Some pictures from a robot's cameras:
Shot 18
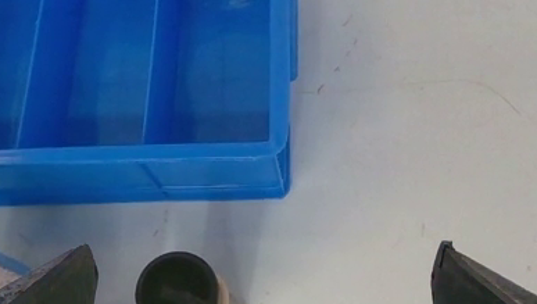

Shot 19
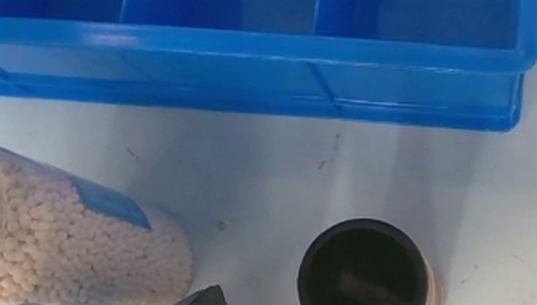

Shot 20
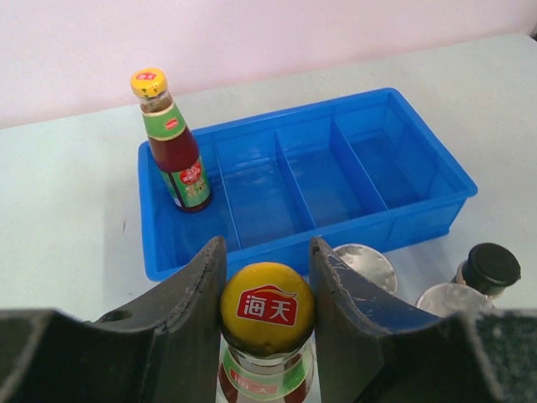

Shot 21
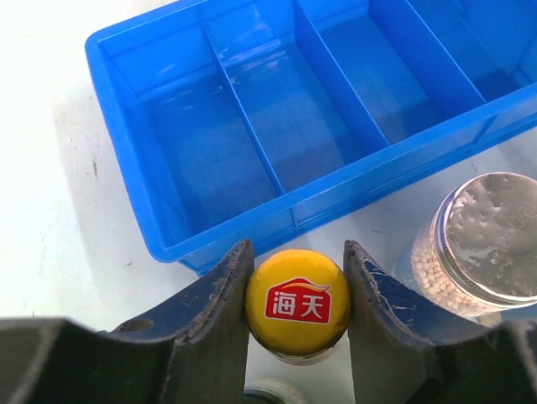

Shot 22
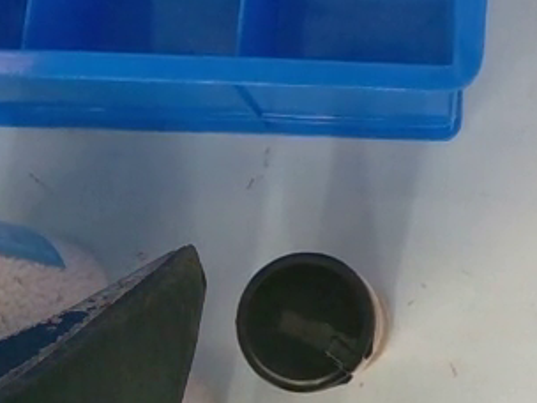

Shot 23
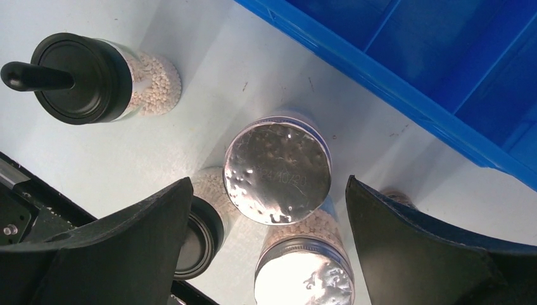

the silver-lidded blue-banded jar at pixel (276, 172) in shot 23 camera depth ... 6 in
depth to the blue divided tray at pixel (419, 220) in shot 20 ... 15 in
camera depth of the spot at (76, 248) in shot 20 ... 18 in
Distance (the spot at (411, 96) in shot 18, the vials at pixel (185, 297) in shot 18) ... 9 in
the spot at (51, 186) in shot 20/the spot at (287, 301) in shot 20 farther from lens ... The spot at (51, 186) in shot 20
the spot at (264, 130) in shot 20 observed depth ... 19 in
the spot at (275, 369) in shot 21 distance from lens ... 11 in
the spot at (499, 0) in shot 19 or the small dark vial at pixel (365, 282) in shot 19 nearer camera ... The small dark vial at pixel (365, 282) in shot 19
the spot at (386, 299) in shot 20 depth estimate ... 3 in
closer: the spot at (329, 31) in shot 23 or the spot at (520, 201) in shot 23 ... The spot at (329, 31) in shot 23
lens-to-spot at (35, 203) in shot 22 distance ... 14 in
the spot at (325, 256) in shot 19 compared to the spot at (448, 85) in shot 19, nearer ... The spot at (325, 256) in shot 19
